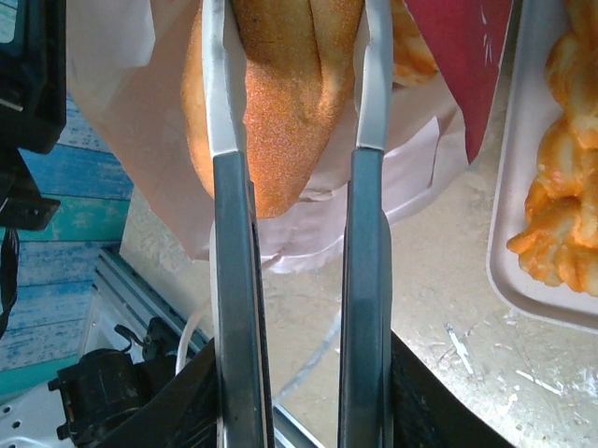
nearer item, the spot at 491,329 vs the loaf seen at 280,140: The loaf seen at 280,140.
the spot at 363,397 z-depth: 6.1 cm.
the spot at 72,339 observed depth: 69.3 cm.
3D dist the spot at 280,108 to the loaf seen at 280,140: 1.2 cm.
